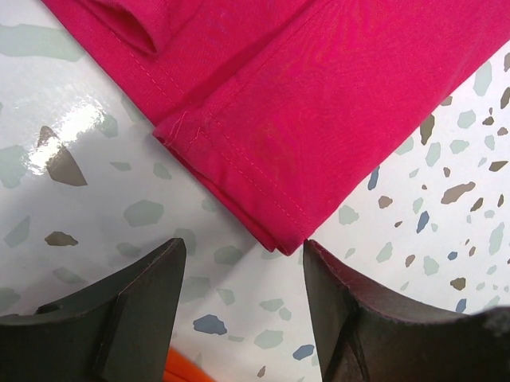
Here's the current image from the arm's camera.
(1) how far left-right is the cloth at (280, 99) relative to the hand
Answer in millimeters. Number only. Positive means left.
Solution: -18
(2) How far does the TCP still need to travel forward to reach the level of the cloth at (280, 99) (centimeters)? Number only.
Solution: 5.1
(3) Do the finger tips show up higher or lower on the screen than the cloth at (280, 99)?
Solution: lower
